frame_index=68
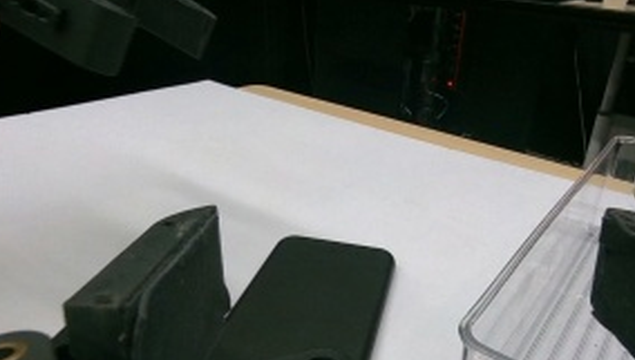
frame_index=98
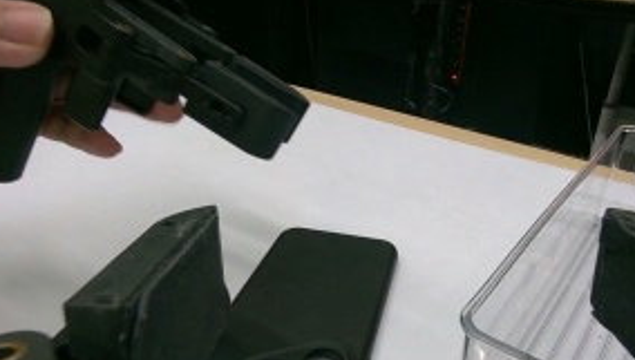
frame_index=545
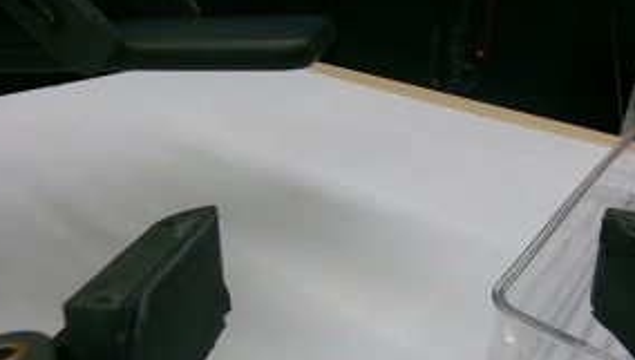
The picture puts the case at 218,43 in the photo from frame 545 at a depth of 19.0 centimetres.
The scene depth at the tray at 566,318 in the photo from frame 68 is 25.6 centimetres.
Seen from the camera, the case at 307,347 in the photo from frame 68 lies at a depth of 23.1 centimetres.
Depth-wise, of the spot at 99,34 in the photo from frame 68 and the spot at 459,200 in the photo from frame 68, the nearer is the spot at 99,34 in the photo from frame 68.
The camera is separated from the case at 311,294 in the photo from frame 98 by 26.0 centimetres.
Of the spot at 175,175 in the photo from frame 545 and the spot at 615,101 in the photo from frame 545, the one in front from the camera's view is the spot at 175,175 in the photo from frame 545.
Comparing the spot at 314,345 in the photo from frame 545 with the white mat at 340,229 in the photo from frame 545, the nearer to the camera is the spot at 314,345 in the photo from frame 545.
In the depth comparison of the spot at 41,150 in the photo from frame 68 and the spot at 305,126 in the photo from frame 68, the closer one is the spot at 41,150 in the photo from frame 68.
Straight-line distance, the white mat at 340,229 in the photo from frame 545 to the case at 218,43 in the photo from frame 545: 15.2 centimetres.
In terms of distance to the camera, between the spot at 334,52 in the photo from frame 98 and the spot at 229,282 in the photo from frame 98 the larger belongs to the spot at 334,52 in the photo from frame 98.
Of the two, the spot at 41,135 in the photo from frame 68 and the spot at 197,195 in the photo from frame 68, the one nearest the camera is the spot at 197,195 in the photo from frame 68.
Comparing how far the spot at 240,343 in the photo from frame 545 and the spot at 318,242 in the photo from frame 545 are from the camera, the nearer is the spot at 240,343 in the photo from frame 545.
